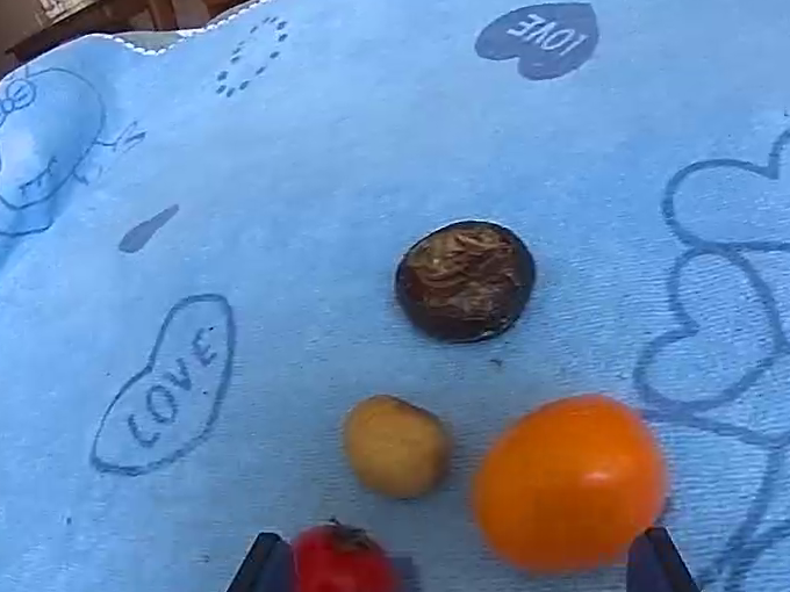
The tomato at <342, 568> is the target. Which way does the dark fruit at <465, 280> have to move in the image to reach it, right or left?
left
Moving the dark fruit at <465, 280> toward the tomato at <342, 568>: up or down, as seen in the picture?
down
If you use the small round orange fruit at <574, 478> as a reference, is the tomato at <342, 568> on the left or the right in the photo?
left
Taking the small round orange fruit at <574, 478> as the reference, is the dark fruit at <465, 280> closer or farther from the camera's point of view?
farther
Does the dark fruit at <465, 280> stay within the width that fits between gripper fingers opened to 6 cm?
yes
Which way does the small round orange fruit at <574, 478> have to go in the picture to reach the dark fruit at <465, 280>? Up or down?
up
